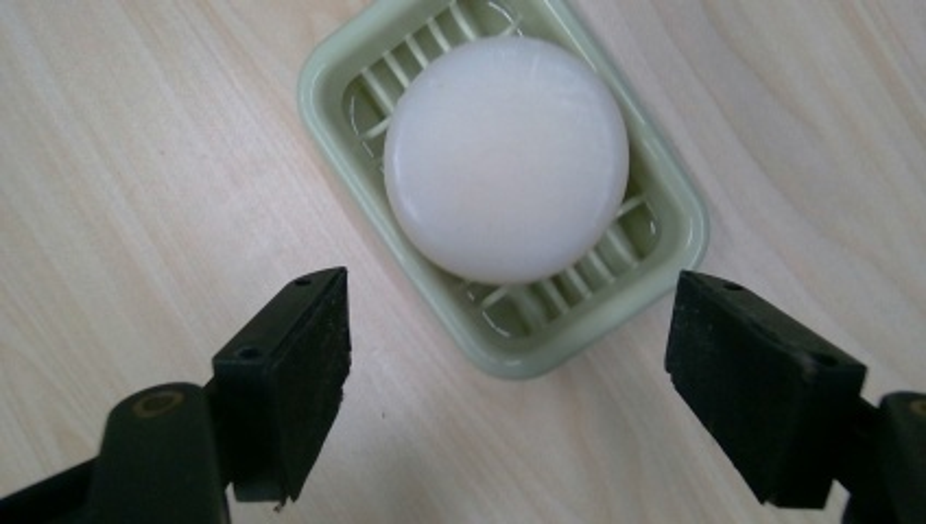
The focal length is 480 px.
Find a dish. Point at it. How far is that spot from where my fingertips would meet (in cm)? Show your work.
Where the fingertips would meet: at (499, 289), depth ≈ 11.2 cm
Dish: at (667, 236), depth ≈ 14.7 cm
Ahead = object depth − fingertip depth = 14.7 − 11.2 = 3.5 cm
Right of the fingertips ≈ 5.5 cm
Down from the fingertips ≈ -1.4 cm
Total distance = √(ahead² + right² + down²) = √(3.5² + 5.5² + (-1.4)²) = 6.7 cm
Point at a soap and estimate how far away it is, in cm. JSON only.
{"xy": [505, 160], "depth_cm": 12.1}
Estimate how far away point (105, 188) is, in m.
0.184
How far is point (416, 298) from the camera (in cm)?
17.8
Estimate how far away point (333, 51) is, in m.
0.145
